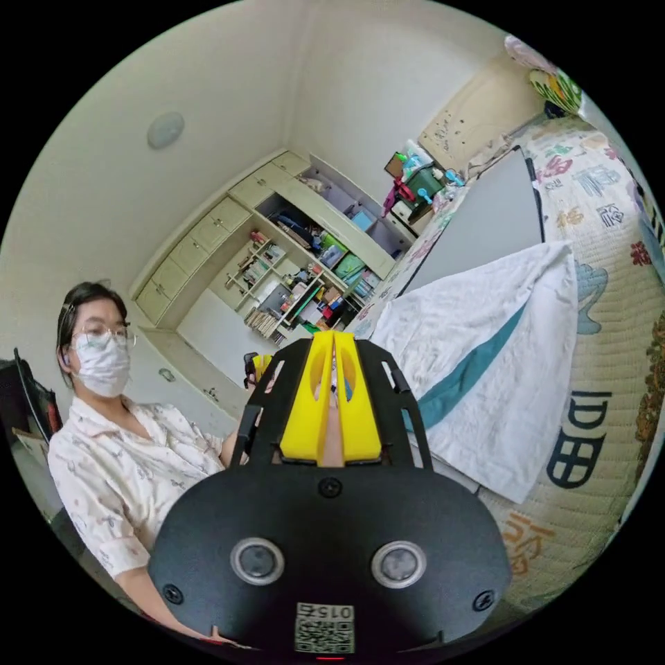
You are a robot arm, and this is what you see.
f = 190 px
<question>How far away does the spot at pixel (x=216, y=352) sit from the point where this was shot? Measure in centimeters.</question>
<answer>405.6 centimeters</answer>
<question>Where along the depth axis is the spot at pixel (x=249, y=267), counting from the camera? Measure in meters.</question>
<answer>4.105 meters</answer>
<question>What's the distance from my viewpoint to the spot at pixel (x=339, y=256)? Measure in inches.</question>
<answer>151.6 inches</answer>
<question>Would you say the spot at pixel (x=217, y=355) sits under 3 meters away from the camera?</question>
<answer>no</answer>
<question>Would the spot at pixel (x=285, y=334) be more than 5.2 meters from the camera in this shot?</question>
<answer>no</answer>
